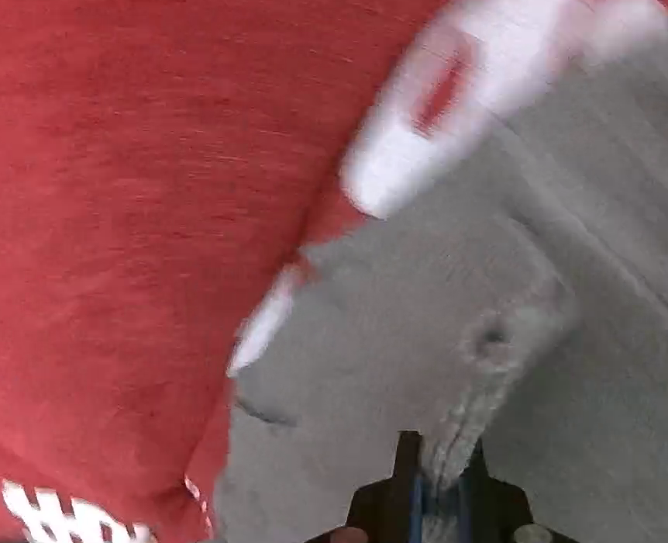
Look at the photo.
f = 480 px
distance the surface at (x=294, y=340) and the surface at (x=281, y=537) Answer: 7.9 centimeters.
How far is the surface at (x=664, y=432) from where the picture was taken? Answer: 7.9 centimeters.
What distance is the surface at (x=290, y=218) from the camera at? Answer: 24.0 centimeters.
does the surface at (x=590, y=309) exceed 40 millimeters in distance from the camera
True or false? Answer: True.
